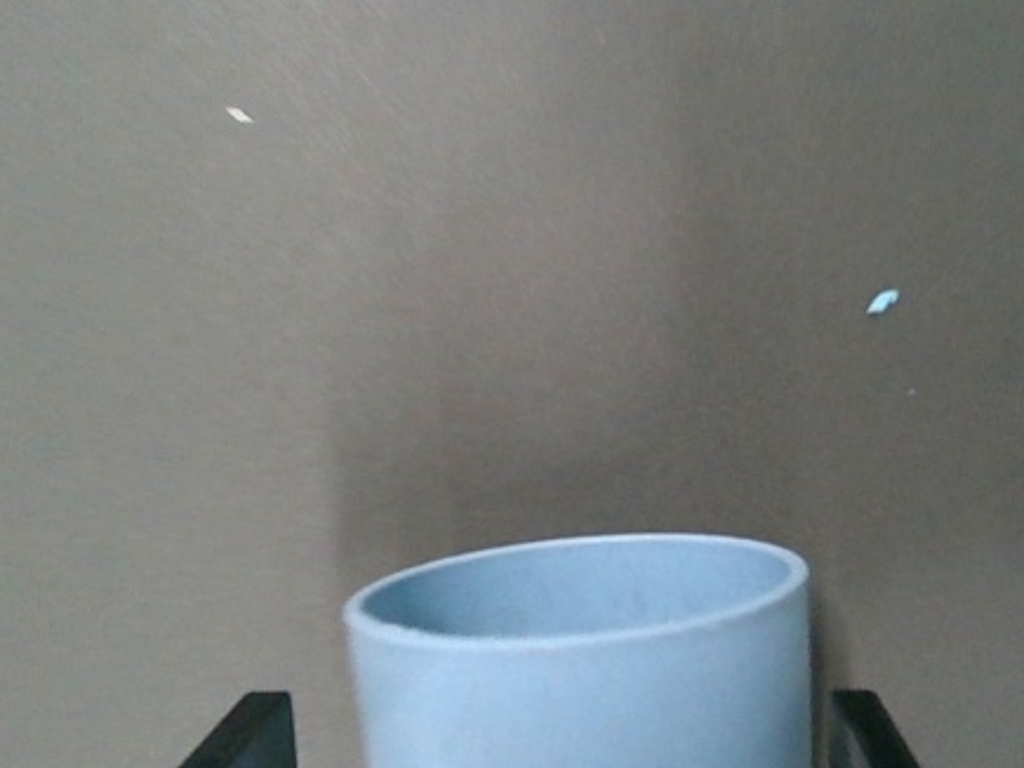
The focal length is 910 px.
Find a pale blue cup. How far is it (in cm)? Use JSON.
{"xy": [584, 714], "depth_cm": 13.8}
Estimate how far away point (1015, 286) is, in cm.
21.0
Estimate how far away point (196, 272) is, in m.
0.207
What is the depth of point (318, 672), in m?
0.200
